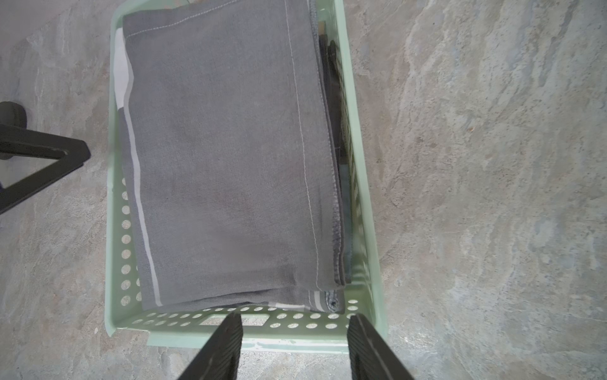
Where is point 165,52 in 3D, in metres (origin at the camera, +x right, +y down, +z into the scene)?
(-0.126, -0.127, 0.203)

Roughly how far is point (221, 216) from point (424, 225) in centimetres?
19.2

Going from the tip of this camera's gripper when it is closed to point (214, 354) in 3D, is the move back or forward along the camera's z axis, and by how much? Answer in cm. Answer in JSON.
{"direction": "back", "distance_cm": 2.9}

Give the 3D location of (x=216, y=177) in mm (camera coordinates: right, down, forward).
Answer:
(-70, -14, 184)

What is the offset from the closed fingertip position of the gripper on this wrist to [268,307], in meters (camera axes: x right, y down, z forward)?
(-0.026, 0.040, 0.091)

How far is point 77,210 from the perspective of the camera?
0.366m

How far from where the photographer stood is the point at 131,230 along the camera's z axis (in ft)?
0.738

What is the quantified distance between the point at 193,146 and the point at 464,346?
0.295 m

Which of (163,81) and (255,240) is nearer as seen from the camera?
(255,240)

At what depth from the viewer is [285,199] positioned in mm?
170

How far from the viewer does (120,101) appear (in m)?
0.215

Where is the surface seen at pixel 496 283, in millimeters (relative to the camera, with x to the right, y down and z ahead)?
(176, 72, 188)

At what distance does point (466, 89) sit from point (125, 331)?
512 millimetres

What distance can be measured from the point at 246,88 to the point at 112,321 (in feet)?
0.790

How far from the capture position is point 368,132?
0.234 m

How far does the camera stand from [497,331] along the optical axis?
184 mm

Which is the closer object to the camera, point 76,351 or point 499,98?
point 499,98

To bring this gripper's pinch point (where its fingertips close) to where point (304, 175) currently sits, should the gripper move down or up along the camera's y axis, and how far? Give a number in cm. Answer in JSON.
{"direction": "up", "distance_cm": 6.5}

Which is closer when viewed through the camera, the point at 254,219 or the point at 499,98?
the point at 254,219

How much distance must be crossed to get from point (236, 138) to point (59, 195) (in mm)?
434

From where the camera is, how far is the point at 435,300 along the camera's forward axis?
0.656ft

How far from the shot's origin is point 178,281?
0.200 m

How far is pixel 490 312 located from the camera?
187 mm

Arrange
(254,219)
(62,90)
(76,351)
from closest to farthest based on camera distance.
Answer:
(254,219)
(76,351)
(62,90)

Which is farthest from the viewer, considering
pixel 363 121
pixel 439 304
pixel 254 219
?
pixel 363 121

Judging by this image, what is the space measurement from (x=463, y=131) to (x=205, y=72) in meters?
0.250

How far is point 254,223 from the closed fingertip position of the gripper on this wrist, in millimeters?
92
